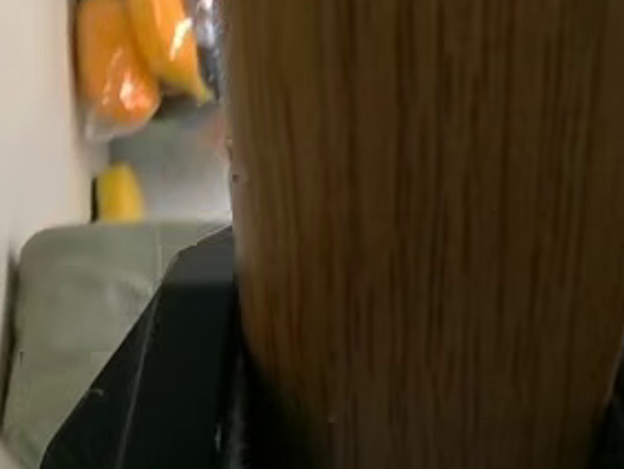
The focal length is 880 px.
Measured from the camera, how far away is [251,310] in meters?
0.07

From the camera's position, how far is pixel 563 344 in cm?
6.4

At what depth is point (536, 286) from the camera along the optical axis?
0.06m

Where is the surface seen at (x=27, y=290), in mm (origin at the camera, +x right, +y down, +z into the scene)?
(-135, 27, 414)

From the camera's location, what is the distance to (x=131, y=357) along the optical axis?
2.78 inches

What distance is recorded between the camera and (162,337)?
0.07 meters

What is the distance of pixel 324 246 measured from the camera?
6.1 cm

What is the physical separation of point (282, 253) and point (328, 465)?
2.0 centimetres

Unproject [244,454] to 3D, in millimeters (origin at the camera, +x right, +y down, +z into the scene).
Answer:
(-5, 18, 72)

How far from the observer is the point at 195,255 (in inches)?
3.31

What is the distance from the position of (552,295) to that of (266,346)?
0.02 metres

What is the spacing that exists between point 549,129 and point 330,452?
0.102ft

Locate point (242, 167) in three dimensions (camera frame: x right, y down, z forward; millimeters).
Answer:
(-5, -5, 62)

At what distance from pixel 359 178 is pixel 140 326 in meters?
0.03

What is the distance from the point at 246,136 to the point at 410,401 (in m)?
0.02

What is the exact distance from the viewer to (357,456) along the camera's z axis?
0.07 meters

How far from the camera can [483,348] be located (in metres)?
0.06
